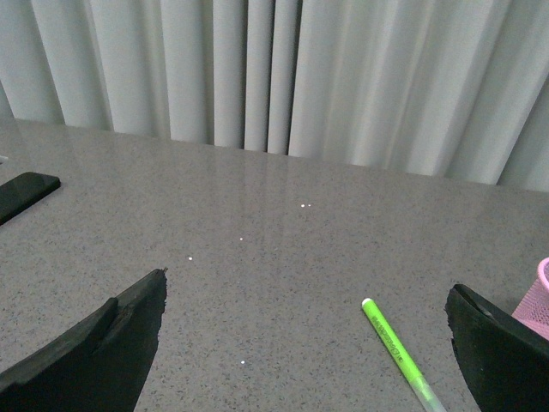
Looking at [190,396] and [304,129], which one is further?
[304,129]

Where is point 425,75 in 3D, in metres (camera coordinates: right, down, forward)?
(0.277, -0.246, 0.621)

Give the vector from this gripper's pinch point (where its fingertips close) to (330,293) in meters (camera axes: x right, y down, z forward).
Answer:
(0.058, 0.076, 0.305)

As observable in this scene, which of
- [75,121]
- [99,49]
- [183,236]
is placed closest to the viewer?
[183,236]

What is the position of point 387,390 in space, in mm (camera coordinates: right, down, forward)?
(102, 163, 307)

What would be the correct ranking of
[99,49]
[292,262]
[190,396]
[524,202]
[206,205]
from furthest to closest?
[99,49] > [524,202] > [206,205] > [292,262] > [190,396]

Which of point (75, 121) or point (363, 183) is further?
point (75, 121)

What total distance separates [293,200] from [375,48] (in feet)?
1.013

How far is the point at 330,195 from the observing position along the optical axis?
597mm

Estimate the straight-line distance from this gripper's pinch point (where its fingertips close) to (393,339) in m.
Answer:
0.284

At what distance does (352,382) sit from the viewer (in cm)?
31.3

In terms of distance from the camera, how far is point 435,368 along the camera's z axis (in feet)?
1.076

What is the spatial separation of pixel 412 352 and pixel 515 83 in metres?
0.517

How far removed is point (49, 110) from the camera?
820 millimetres

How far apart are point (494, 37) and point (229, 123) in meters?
0.497

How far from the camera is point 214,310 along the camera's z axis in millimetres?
377

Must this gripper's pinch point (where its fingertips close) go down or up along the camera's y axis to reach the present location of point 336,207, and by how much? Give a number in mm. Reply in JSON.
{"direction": "up", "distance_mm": 27}

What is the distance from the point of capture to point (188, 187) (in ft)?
1.964

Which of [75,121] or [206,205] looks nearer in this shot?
[206,205]

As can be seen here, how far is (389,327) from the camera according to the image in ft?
1.155

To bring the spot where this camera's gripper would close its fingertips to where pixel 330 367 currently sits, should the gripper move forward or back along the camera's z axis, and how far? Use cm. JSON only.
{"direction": "forward", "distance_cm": 22.2}

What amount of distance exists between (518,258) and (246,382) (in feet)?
1.353

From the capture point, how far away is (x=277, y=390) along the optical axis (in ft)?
0.999

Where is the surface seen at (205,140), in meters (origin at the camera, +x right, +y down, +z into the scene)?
(-0.155, -0.159, 0.773)

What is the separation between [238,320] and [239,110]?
18.99 inches

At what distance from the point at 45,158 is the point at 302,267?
566 mm

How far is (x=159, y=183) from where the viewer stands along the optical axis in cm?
60.9
